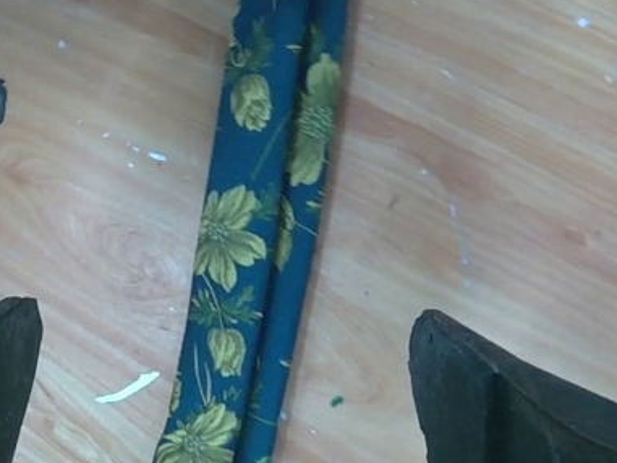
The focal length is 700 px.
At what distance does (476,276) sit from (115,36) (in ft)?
0.618

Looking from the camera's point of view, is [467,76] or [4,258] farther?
[4,258]

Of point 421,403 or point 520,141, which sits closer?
point 421,403

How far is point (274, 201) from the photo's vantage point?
0.926 feet

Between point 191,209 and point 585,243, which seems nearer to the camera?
point 585,243

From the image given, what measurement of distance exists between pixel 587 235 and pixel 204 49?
0.575ft

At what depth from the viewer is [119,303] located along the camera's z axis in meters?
0.312

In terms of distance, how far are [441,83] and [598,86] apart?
59 millimetres

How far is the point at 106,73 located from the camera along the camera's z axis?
30.8 centimetres

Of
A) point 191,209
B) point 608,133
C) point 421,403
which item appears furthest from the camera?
point 191,209

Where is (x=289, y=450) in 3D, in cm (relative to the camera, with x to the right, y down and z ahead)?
(-0.9, 9.5, 30.3)

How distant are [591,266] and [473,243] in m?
0.045

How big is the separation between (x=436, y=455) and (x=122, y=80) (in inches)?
9.25

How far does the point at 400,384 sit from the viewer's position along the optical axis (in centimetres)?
29.5

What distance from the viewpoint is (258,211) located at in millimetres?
284

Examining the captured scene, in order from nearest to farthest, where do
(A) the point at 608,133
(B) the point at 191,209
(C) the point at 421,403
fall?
(C) the point at 421,403 < (A) the point at 608,133 < (B) the point at 191,209

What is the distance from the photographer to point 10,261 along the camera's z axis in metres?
0.319

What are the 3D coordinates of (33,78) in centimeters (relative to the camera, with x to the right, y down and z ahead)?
(-12.8, -7.1, 31.3)

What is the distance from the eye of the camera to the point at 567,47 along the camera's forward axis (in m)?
0.281

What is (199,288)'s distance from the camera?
29.4 centimetres

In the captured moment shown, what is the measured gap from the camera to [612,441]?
7.7 centimetres

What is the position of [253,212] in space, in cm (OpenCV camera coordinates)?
(-2.3, -0.8, 28.4)

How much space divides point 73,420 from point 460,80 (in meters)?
0.229
